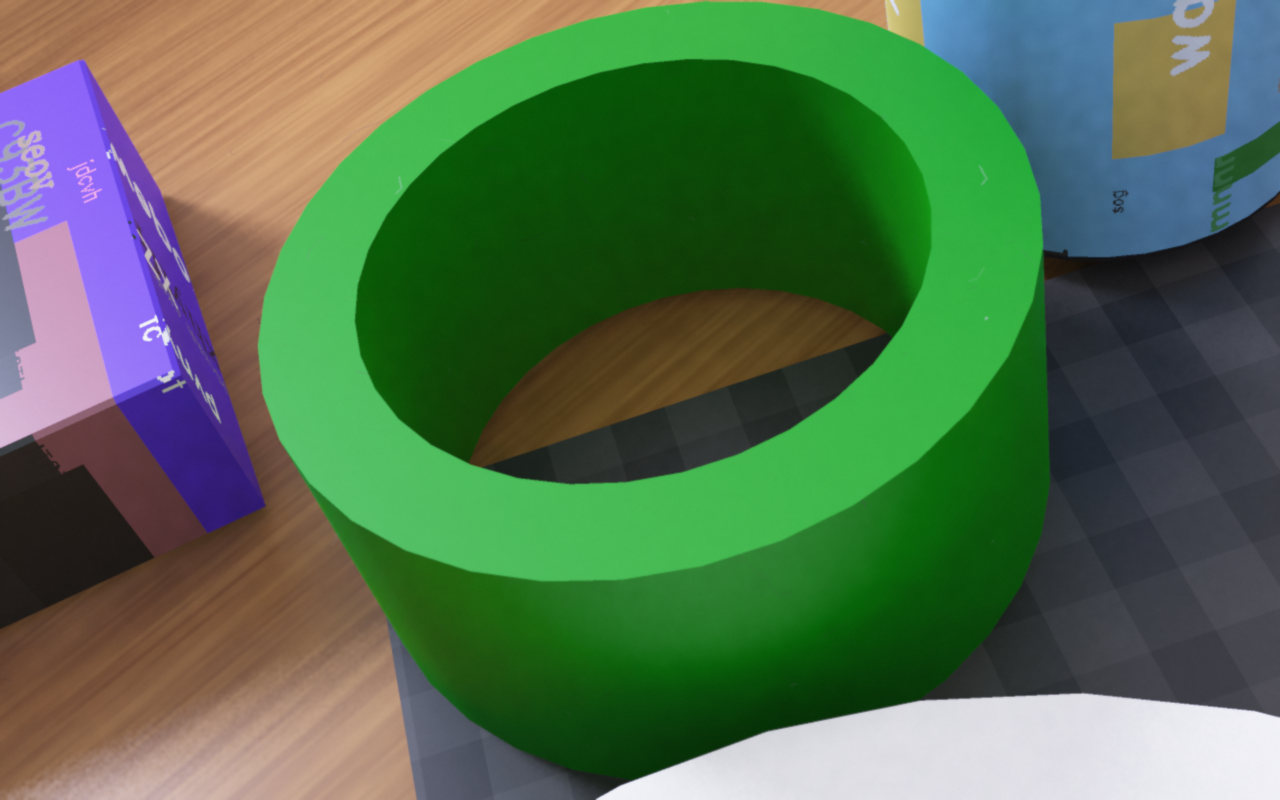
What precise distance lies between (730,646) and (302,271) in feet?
0.262

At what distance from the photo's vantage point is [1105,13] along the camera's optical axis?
21.5 centimetres

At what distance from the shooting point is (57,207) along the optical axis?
0.267m

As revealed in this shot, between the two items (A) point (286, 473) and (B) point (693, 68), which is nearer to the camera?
(B) point (693, 68)

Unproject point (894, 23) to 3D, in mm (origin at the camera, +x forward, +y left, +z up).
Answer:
(247, -39, 57)

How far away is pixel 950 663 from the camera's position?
0.213 metres

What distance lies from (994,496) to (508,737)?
0.240 feet

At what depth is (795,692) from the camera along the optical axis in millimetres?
199

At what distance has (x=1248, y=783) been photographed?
0.574 ft

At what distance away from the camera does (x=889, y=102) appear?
21.7 cm

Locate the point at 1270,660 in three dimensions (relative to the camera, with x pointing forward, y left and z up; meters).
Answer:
(0.206, -0.081, -0.033)

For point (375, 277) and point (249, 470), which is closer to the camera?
point (375, 277)

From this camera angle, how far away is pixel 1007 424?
0.193m

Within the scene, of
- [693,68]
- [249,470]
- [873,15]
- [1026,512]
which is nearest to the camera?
[1026,512]

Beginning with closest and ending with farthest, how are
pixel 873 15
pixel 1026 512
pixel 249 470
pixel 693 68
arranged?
pixel 1026 512 → pixel 693 68 → pixel 249 470 → pixel 873 15

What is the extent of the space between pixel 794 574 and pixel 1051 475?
6.6 cm

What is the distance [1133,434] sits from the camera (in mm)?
233

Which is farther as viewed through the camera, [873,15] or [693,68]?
[873,15]

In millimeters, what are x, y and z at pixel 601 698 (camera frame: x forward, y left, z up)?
(198, 5, -37)

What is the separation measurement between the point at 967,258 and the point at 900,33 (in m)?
0.062

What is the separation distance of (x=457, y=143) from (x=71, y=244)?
0.072 meters

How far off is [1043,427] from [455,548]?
8.2 centimetres

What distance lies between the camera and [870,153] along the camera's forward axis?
0.225 metres
